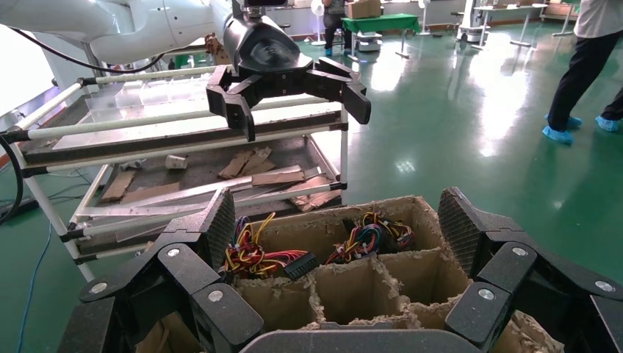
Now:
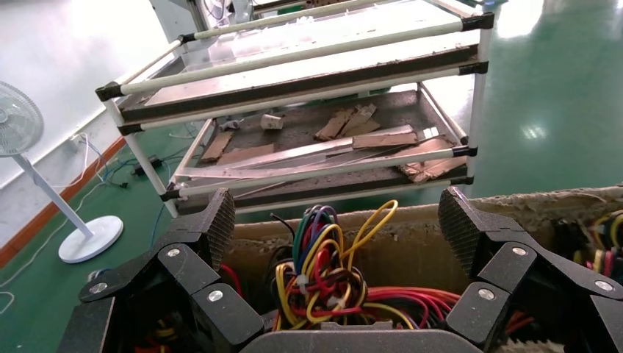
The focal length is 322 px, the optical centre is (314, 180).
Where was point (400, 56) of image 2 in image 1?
[286, 117]
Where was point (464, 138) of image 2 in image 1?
[338, 176]
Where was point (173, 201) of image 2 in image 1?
[74, 242]
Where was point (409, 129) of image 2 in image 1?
[298, 168]
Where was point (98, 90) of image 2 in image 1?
[1, 134]
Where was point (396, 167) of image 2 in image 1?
[288, 200]
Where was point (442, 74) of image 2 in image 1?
[318, 130]
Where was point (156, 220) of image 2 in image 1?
[35, 269]
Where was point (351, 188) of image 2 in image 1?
[252, 219]
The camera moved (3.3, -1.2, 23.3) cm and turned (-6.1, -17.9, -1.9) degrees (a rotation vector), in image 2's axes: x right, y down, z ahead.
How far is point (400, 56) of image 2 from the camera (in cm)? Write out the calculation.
Same point in image 1: (286, 117)
Lens distortion: small
With the camera's turn undone = (286, 117) rotated by (6.1, 17.9, 1.9) degrees = (391, 79)
Shift in y = 79 − 56 = 23 px
Pixels from centre = 79 − 180 = -101 px
Depth = (focal length × move down − pixels from centre × move ahead) ÷ shift = (322 × (-1.2) − (-101) × 23.3) ÷ 23 = (-386.4 − (-2353.3)) ÷ 23 = 1966.9 ÷ 23 = 85.5 cm
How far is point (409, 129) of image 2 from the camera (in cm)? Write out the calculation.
Same point in image 1: (298, 168)
Lens distortion: small
With the camera's turn undone = (298, 168) rotated by (6.1, 17.9, 1.9) degrees = (402, 133)
Shift in x = 402 − 409 = -7 px, too small to triangulate
Estimated depth ≈ 129.7 cm
